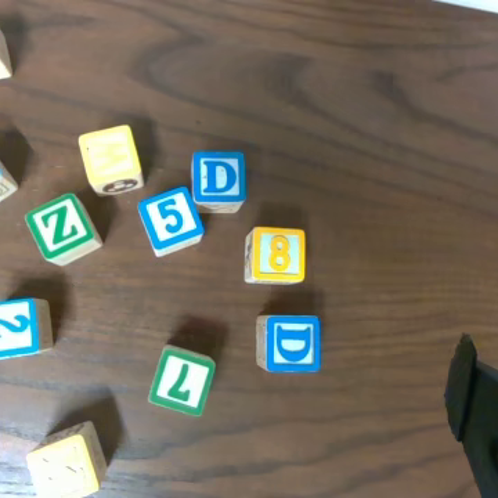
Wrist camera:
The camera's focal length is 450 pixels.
<question>To bring the yellow cube @ (109, 154) horizontally closer to the green-edged cube @ (186, 368), is moving it rightward in the image the wrong way?</question>
<answer>No</answer>
<question>If a robot mixed up left and right and fetched what it thought was the right one of the yellow cube @ (109, 154) and the green-edged cube @ (186, 368) in this image, which would it bring, the green-edged cube @ (186, 368) or the yellow cube @ (109, 154)?</question>
<answer>The yellow cube</answer>
<question>Suppose the gripper picks items starting from the bottom of the frame and working up. Which of the green-edged cube @ (186, 368) or the yellow cube @ (109, 154) does it pick second?</question>
<answer>The yellow cube</answer>
